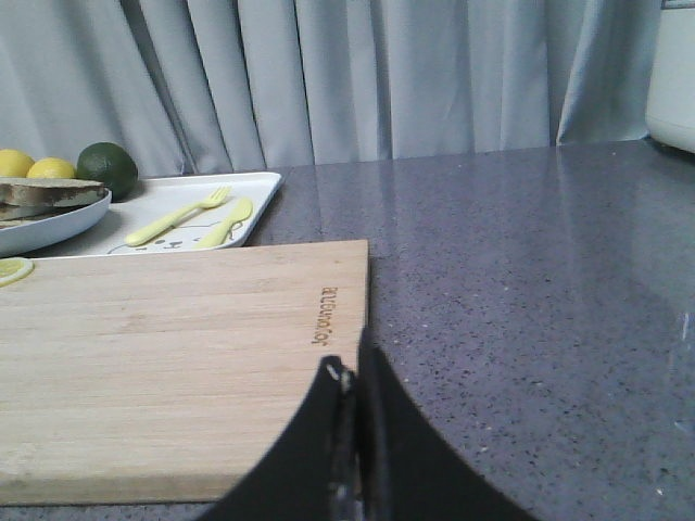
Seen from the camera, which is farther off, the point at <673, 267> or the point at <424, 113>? the point at <424, 113>
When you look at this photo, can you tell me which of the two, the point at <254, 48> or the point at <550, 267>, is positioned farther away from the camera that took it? the point at <254, 48>
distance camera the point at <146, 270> 0.404 m
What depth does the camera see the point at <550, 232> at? 0.451 m
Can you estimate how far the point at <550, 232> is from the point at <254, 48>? 0.467 m
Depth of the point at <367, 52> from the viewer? 0.715 m
